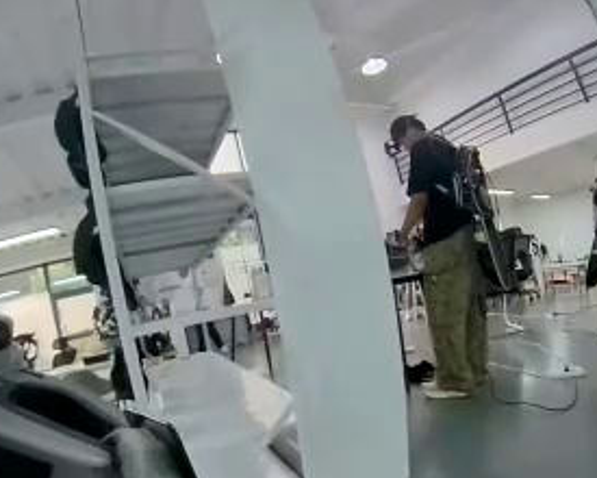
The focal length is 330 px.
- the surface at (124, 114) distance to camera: 4 feet
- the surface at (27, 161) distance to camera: 9 feet
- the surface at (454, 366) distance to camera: 6 feet
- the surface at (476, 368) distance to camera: 6 feet
